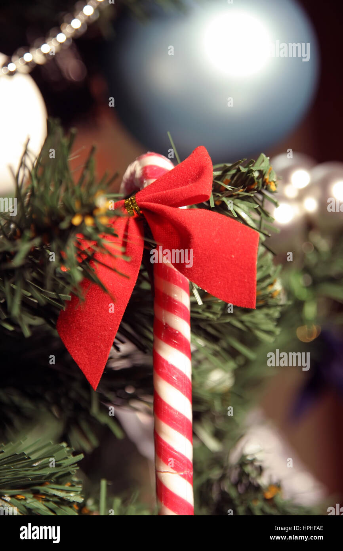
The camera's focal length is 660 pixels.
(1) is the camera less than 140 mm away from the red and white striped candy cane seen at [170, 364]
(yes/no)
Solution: No
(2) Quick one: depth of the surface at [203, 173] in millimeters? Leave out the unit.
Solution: 188
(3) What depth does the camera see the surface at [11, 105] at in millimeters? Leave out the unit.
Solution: 263
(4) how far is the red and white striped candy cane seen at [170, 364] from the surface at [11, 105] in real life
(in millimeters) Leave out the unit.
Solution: 129
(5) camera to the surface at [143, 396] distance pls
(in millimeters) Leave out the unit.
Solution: 241
